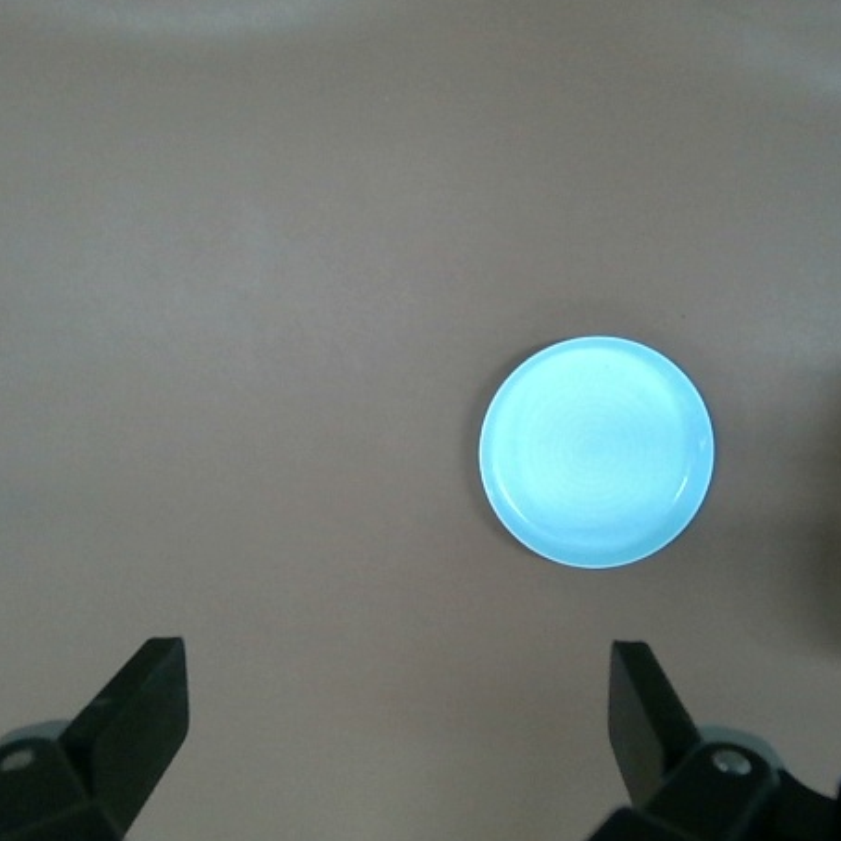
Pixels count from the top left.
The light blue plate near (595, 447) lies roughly 443 mm from the fingertips.
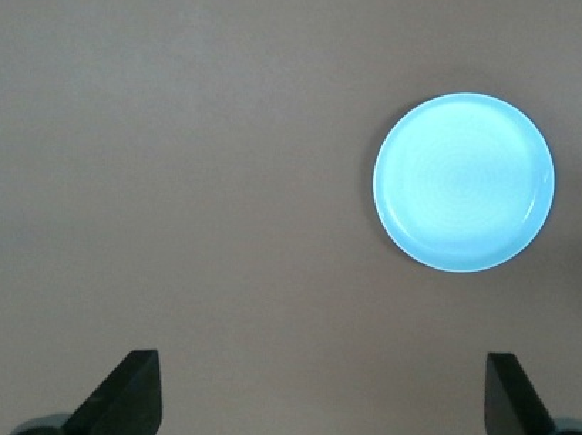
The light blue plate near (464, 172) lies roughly 438 mm from the fingertips.
